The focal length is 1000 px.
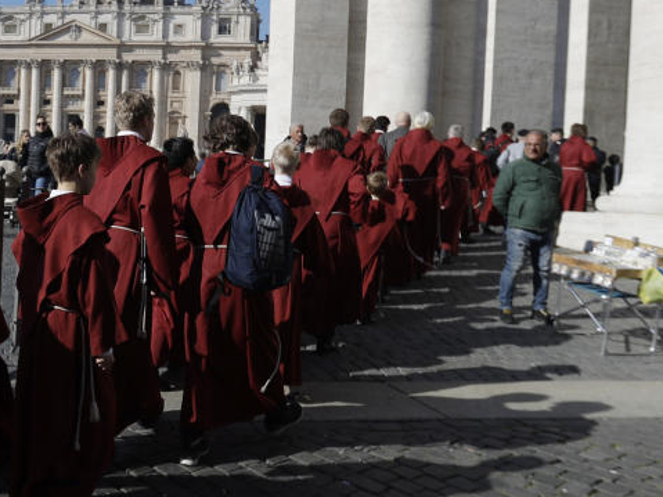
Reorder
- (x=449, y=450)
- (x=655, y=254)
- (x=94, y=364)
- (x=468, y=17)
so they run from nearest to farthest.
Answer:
(x=94, y=364) → (x=449, y=450) → (x=655, y=254) → (x=468, y=17)

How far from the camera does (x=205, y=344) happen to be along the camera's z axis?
4.46m

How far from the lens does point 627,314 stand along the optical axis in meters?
8.34

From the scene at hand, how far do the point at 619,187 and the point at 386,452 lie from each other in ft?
22.7

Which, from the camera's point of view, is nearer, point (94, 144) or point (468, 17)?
point (94, 144)

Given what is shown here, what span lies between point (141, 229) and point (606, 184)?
42.2 feet

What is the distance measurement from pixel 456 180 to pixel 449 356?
14.1 feet

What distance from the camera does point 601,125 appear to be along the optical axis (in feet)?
50.8

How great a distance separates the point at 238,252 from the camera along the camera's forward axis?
4445 mm

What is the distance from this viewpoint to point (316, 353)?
6.69 metres

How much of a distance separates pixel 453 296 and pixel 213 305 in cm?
482

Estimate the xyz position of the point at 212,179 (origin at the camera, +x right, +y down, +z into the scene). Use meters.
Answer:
(-0.58, -0.34, 4.81)

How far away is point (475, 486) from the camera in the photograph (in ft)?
13.5

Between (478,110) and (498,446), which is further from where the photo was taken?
(478,110)

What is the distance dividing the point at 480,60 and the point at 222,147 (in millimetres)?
10952

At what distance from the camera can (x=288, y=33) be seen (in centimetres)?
1506

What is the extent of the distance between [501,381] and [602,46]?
10.3 m

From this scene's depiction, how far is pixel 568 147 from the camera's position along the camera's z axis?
1202 cm

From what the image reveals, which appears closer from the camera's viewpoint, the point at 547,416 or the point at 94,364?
the point at 94,364

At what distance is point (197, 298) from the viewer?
4.66 m

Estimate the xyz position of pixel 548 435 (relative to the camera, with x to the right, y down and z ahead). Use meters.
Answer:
(1.02, 0.89, 4.95)

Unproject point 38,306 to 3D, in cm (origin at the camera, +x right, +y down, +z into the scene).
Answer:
(-105, 21, 348)

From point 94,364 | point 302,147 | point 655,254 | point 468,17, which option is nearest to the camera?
point 94,364
